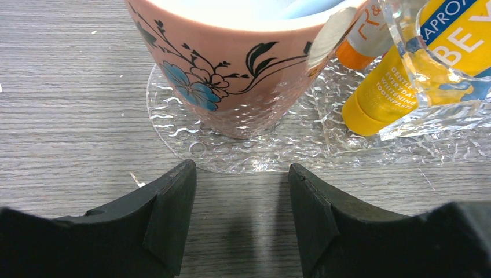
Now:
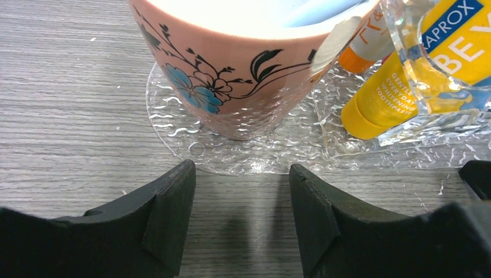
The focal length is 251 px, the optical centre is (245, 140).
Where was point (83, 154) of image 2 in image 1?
[90, 141]
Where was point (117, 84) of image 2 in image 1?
[119, 73]
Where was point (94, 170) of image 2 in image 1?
[102, 155]
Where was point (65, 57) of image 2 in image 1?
[68, 50]
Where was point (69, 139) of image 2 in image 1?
[76, 127]
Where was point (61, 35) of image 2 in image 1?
[62, 30]
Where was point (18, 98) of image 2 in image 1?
[25, 91]
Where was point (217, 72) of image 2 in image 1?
moved
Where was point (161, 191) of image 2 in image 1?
on the gripper
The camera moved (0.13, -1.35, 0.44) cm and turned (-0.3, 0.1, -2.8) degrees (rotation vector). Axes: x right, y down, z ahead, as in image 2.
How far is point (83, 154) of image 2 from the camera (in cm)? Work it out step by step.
In image 1: (90, 141)
Lens distortion: small
Without the rotation = (90, 141) rotated by (0.3, -0.1, 2.8) degrees = (90, 132)
Shift in y = 132 - 154 = -22 px
Pixels from centre = 132 - 140 = -8 px
Depth = (focal length × move down - pixels from centre × move ahead) / shift = (251 × (-1.35) - (-8) × 0.44) / (-22) = (-338.85 - (-3.52)) / (-22) = -335.33 / (-22) = 15.2 cm
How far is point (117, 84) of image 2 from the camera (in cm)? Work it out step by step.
In image 1: (119, 73)
Lens distortion: small
Without the rotation = (119, 73) rotated by (0.3, -0.1, 2.8) degrees = (122, 65)
Shift in y = 65 - 84 = -19 px
Pixels from centre = 65 - 140 = -75 px
Depth = (focal length × move down - pixels from centre × move ahead) / shift = (251 × (-1.35) - (-75) × 0.44) / (-19) = (-338.85 - (-33)) / (-19) = -305.85 / (-19) = 16.1 cm
